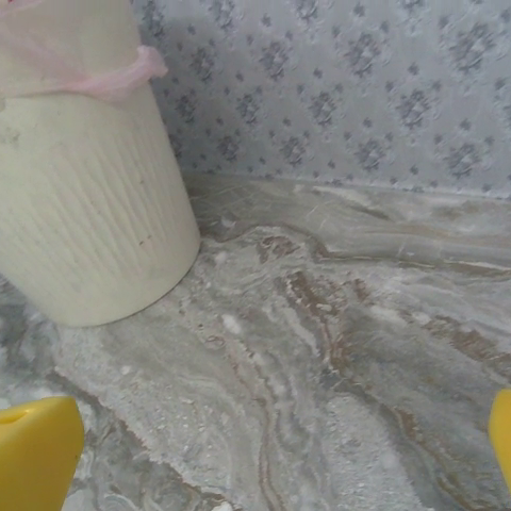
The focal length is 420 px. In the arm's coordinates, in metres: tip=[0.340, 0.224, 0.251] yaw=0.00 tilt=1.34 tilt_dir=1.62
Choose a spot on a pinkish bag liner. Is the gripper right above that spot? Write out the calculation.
Pinkish bag liner: at (18, 50)
Where the gripper would land: below the image
Error right in the image ≈ -0.176 m
Error up in the image ≈ 0.270 m
Image right, in the arm's axes = (cos(yaw), sin(yaw)) = (cos(0.00), sin(0.00)) = (1.000, 0.000)
Image up, in the arm's axes = (-sin(yaw), cos(yaw)) = (0.000, 1.000)
Move = error right * image right + error up * image up = -0.176 * (1.000, 0.000) + 0.270 * (0.000, 1.000) = (-0.176, 0.270) m
Goal = tip + move = (0.340, 0.224) + (-0.176, 0.270) = (0.164, 0.494) m
Distance to move = sqrt((-0.176)^2 + 0.270^2) = 0.322 m
Lined up (within 0.02 m)? 0.322 >= 0.02, so no
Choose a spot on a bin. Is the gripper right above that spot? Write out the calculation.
Bin: at (63, 188)
Where the gripper would land: below the image
Error right in the image ≈ -0.208 m
Error up in the image ≈ 0.273 m
Image right, in the arm's axes = (cos(yaw), sin(yaw)) = (cos(0.00), sin(0.00)) = (1.000, 0.000)
Image up, in the arm's axes = (-sin(yaw), cos(yaw)) = (0.000, 1.000)
Move = error right * image right + error up * image up = -0.208 * (1.000, 0.000) + 0.273 * (0.000, 1.000) = (-0.208, 0.273) m
Goal = tip + move = (0.340, 0.224) + (-0.208, 0.273) = (0.132, 0.497) m
Distance to move = sqrt((-0.208)^2 + 0.273^2) = 0.343 m
Lined up (within 0.02 m)? 0.343 >= 0.02, so no
